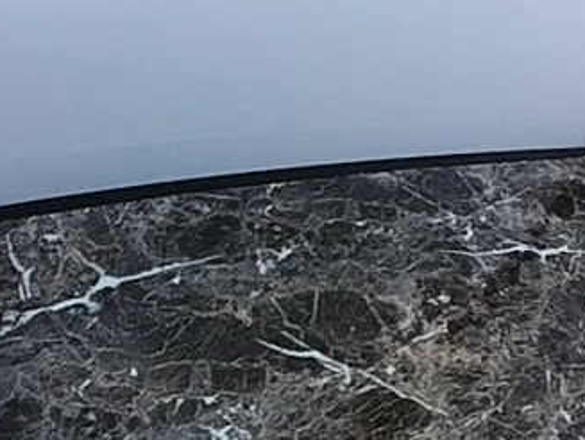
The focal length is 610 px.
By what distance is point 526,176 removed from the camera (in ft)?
2.507

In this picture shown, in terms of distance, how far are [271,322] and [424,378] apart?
0.458ft

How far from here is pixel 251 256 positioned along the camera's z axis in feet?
1.777

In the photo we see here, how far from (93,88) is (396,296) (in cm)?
32.3

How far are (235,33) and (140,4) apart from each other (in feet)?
0.298

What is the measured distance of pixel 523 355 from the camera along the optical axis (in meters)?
0.550

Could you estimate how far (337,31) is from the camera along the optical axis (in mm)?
552

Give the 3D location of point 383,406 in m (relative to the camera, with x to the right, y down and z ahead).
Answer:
(0.074, 0.148, 0.472)

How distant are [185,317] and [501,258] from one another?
350mm

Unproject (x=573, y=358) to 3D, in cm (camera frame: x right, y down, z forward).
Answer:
(28.5, 13.4, 56.6)

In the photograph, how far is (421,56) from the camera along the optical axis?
0.619 meters

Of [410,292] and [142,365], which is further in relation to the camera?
[410,292]

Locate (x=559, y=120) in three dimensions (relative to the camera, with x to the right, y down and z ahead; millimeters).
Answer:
(385, -150, 831)

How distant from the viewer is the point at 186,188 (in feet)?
1.894

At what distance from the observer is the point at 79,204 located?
0.531m

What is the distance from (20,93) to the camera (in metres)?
0.453

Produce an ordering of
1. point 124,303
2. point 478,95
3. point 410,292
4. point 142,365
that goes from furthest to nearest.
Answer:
point 478,95, point 410,292, point 124,303, point 142,365

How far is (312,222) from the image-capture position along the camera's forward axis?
23.30 inches

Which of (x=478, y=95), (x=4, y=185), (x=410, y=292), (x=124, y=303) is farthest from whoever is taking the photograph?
(x=478, y=95)

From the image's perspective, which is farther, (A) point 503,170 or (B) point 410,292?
(A) point 503,170

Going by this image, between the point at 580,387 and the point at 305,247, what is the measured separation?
0.304 meters

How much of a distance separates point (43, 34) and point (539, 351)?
0.522 meters

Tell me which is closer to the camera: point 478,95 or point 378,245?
point 378,245
